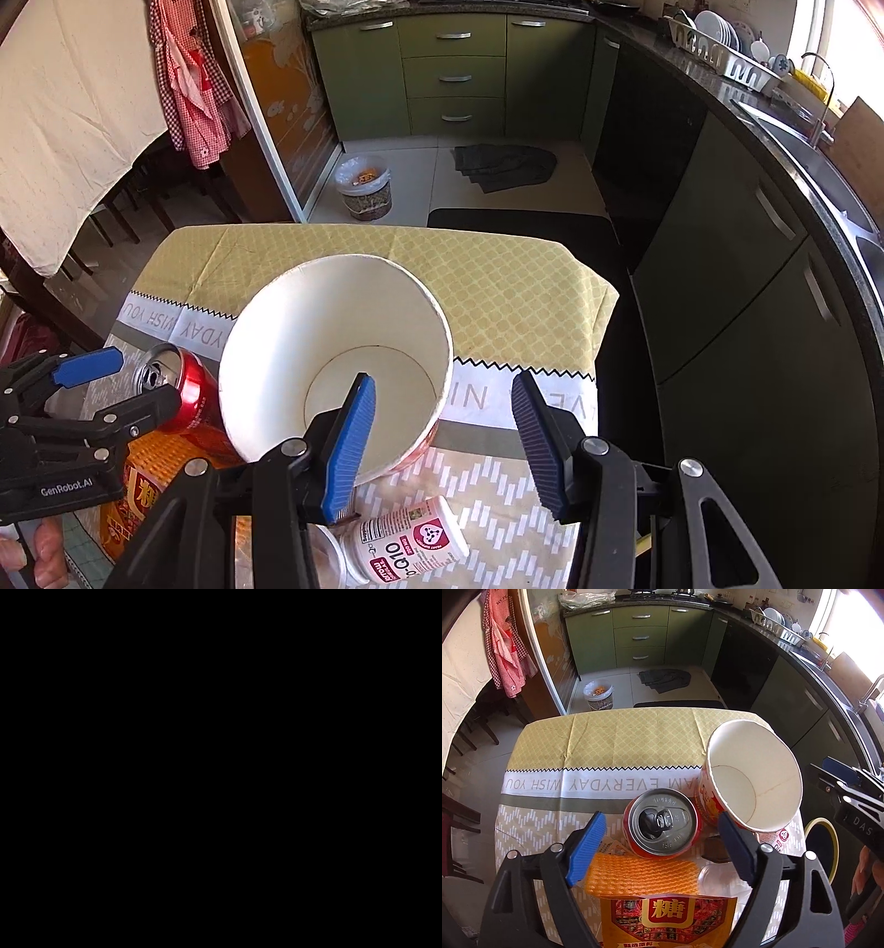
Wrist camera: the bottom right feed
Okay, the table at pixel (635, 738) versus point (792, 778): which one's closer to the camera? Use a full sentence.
Comparing how far the table at pixel (635, 738) and point (792, 778) are from the camera, the nearer is point (792, 778).
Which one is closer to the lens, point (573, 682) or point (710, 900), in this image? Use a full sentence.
Between point (573, 682) and point (710, 900), the one closer to the camera is point (710, 900).
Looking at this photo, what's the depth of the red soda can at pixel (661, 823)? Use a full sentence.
The red soda can at pixel (661, 823) appears at a camera distance of 12.2 centimetres.
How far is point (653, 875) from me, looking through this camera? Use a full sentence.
From the viewpoint of this photo, point (653, 875) is 15.0 centimetres away.
